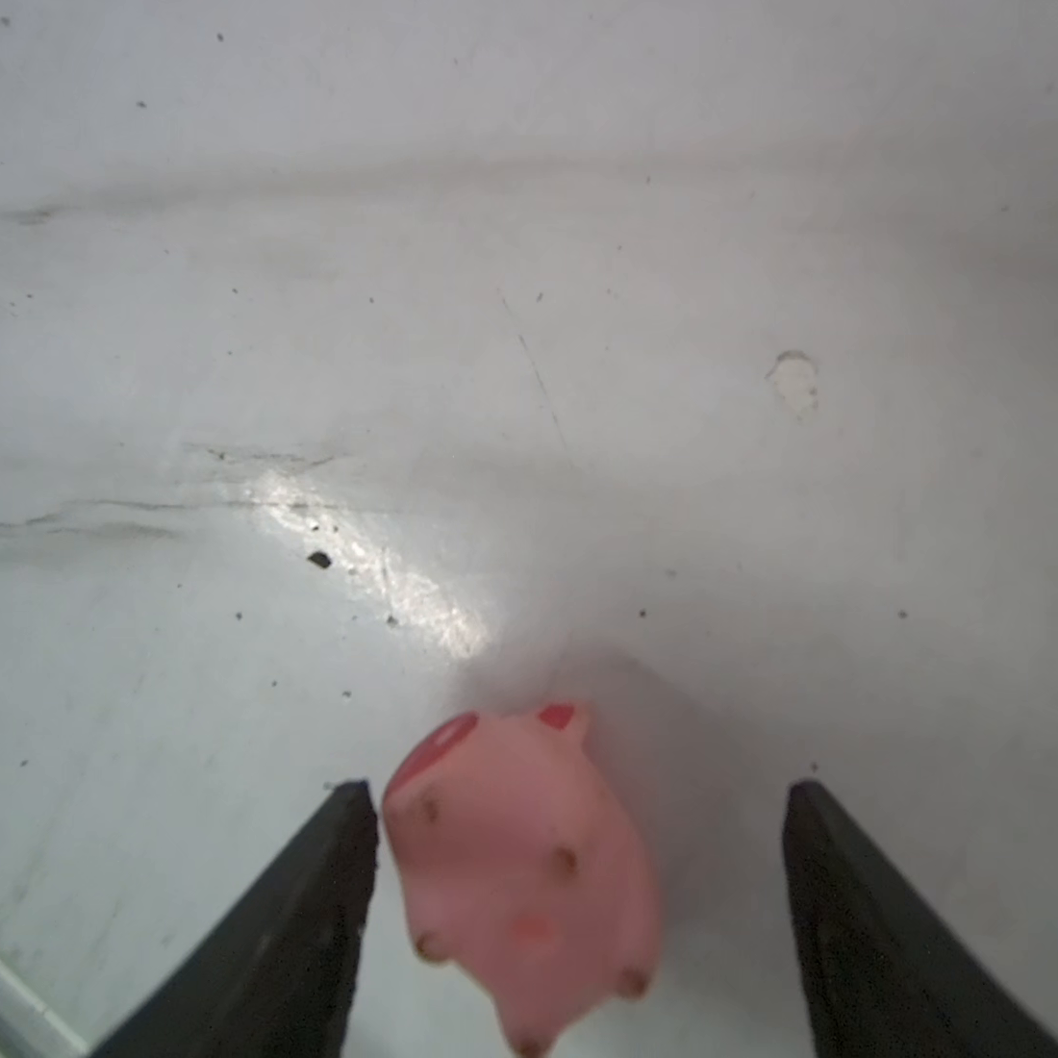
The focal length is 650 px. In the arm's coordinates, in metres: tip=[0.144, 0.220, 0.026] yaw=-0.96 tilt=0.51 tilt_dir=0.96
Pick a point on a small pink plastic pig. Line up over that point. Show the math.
Small pink plastic pig: pixel (516, 843)
Going straight down, the gripper lands at: (566, 817)
Error right in the image: about -0.004 m
Error up in the image: about 0.003 m
Image right, in the arm's axes = (cos(yaw), sin(yaw)) = (cos(-0.96), sin(-0.96)) = (0.574, -0.819)
Image up, in the arm's axes = (-sin(yaw), cos(yaw)) = (0.819, 0.574)
Move = error right * image right + error up * image up = -0.004 * (0.574, -0.819) + 0.003 * (0.819, 0.574) = (0.000, 0.005) m
Goal = tip + move = (0.144, 0.220) + (0.000, 0.005) = (0.144, 0.225) m
Distance to move = sqrt(0.000^2 + 0.005^2) = 0.005 m
Lined up to begin with (within 0.02 m)? 0.005 < 0.02, so yes
